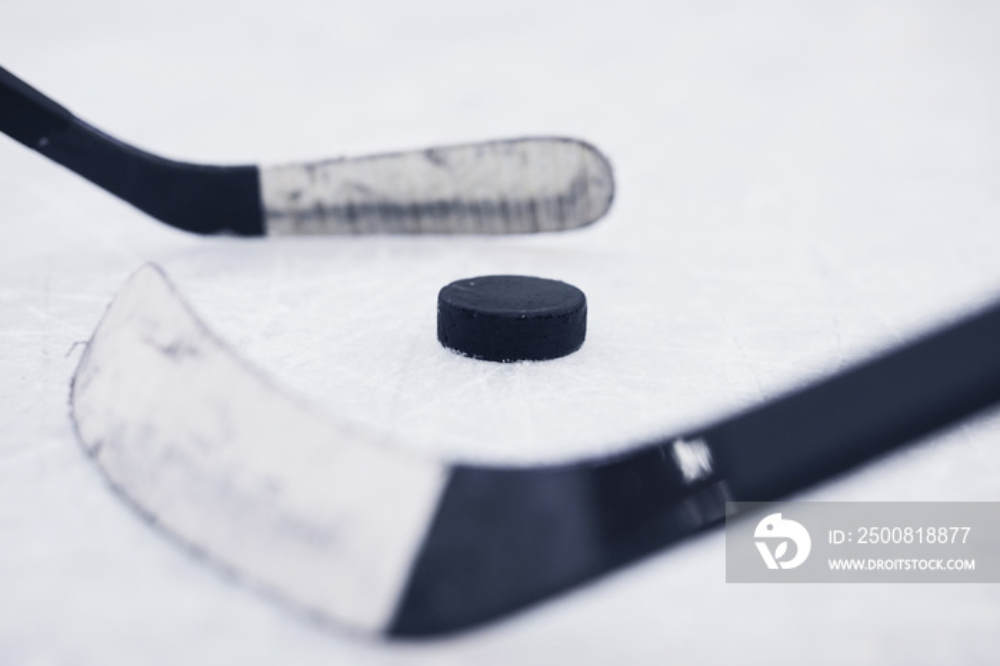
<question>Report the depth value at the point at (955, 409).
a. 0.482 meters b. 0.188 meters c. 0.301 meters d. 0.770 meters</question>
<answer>a</answer>
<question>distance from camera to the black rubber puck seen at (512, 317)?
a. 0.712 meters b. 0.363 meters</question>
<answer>a</answer>
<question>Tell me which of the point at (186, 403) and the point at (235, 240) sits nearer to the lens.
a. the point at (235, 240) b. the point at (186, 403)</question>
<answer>b</answer>
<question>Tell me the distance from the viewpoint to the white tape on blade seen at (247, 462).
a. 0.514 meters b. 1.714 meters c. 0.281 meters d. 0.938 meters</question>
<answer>a</answer>
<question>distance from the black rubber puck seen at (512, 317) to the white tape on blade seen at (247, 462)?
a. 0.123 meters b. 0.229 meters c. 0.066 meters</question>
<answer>b</answer>
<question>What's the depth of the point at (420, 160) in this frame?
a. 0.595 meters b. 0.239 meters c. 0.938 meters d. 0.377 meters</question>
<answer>c</answer>
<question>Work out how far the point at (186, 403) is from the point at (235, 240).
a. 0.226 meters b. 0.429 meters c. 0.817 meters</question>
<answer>b</answer>
